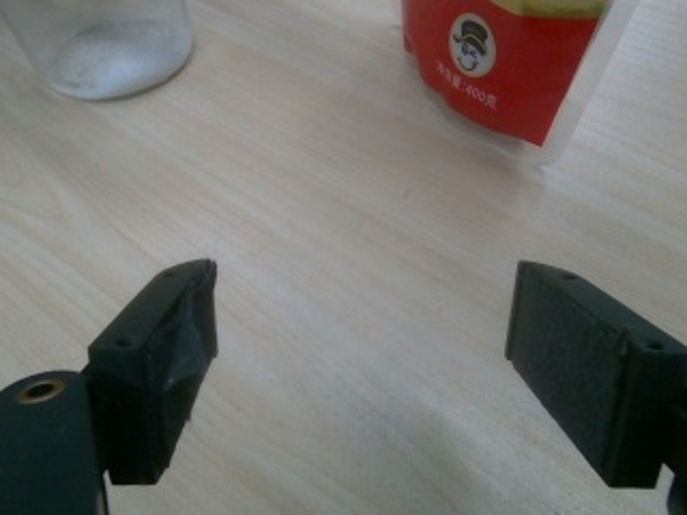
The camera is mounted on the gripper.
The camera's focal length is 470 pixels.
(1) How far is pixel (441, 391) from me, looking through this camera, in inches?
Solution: 5.6
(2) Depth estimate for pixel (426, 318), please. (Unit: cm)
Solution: 15.7
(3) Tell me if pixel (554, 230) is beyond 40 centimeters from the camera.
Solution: No
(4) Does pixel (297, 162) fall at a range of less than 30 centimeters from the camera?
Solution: Yes
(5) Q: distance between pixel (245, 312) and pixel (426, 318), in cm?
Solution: 6.0
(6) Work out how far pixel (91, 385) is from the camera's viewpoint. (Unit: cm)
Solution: 6.3
